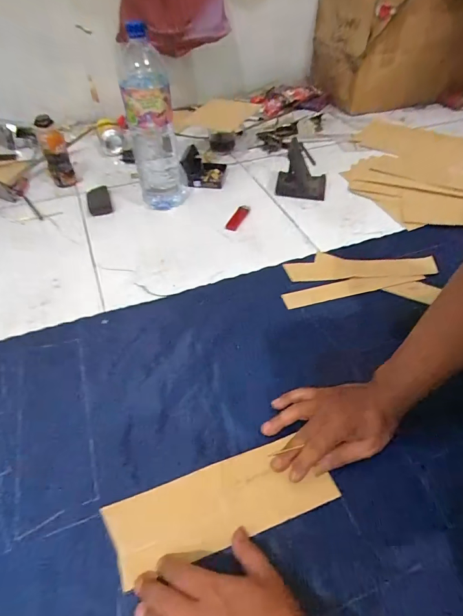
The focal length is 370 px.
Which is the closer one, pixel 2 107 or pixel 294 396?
pixel 294 396

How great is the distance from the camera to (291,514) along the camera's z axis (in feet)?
1.280

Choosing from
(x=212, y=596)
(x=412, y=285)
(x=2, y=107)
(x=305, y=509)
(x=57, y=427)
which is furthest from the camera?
(x=2, y=107)

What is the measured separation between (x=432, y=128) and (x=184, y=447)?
1.154m

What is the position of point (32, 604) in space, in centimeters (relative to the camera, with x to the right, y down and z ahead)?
(-18.9, 28.0, 34.6)

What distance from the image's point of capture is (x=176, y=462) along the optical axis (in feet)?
1.406

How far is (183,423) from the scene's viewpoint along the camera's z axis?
0.459m

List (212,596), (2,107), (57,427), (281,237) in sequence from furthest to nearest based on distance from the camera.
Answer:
1. (2,107)
2. (281,237)
3. (57,427)
4. (212,596)

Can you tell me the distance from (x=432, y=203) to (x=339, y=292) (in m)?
0.362

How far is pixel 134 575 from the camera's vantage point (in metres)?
0.356

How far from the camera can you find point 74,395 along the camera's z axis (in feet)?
1.597

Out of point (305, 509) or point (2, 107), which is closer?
point (305, 509)

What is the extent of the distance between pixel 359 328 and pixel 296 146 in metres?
0.597

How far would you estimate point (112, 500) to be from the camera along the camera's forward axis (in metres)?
0.398

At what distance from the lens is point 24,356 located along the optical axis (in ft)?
1.761

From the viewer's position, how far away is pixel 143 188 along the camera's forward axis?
30.93 inches

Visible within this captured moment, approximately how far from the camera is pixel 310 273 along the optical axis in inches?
25.67

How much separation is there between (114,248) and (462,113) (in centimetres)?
117.4

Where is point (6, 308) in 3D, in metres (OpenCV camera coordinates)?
(-0.367, 0.001, 0.599)

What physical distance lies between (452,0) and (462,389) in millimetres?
1254

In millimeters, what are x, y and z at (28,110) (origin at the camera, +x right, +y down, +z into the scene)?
(-635, -619, 1149)

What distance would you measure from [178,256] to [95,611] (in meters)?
0.510

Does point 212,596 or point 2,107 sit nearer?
point 212,596
